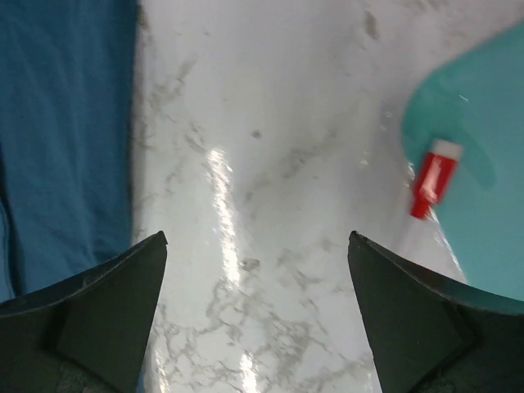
**Question:** To line up with the gripper, should the blue shirt located at <65, 123> travel right or left across the picture?
**Answer:** Right

**Question:** Look at the blue shirt located at <65, 123>: is the red-capped pen located at <434, 176> to its left or its right in the photo?
**Answer:** Right

